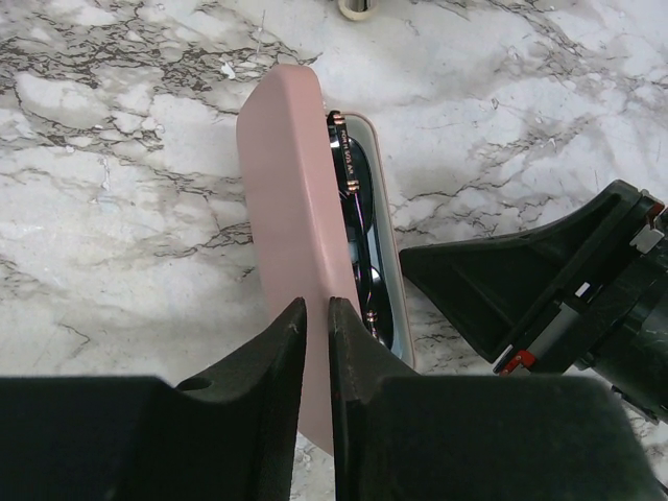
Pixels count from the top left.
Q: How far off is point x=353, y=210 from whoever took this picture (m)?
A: 0.228 m
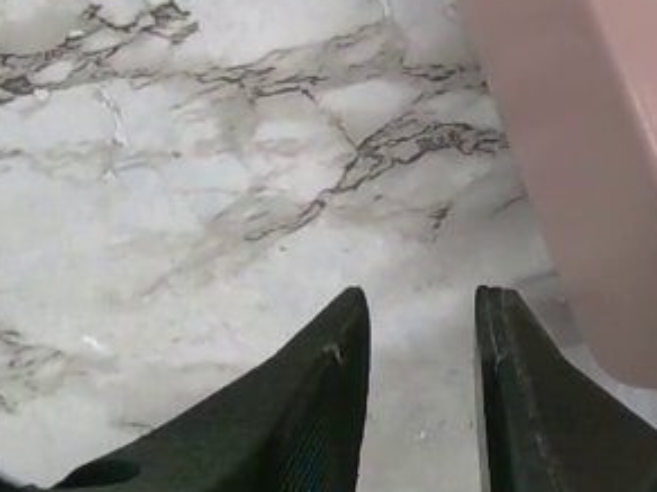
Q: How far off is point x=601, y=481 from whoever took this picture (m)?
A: 0.069 m
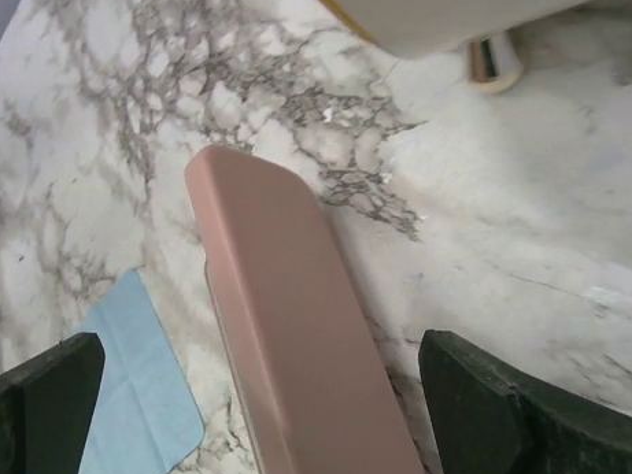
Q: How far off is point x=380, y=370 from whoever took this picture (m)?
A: 0.220 m
